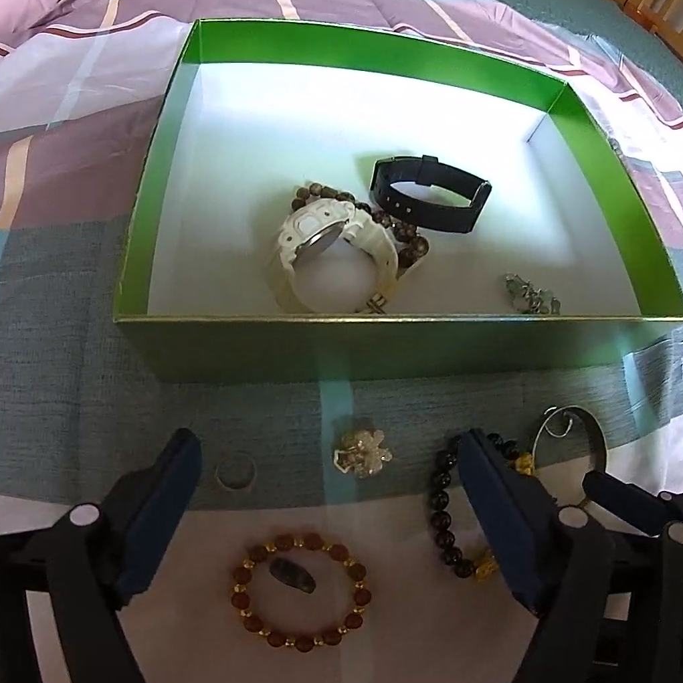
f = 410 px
**Could you estimate how far the small charm seen at [362, 454] is from the camera? No need to be exact.**
173 mm

**Estimate depth: the black watch seen at [425, 170]. No need to be exact.**
246 mm

**Ignore everything else; how wide is the small charm seen at [362, 454]? No need to be exact.**
24 mm

